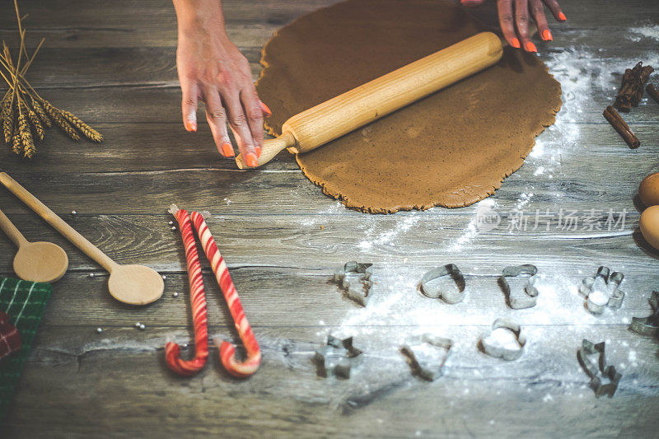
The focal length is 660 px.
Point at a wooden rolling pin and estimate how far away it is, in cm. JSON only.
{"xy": [384, 96], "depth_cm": 83.9}
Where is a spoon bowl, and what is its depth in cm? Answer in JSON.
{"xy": [135, 284], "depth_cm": 69.7}
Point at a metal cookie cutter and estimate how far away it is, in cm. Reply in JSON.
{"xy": [598, 369], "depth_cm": 64.8}
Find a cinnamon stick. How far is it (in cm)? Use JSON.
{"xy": [621, 127], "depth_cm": 85.5}
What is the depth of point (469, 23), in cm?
99.4
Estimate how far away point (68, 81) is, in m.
0.925
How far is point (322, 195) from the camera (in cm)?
79.4
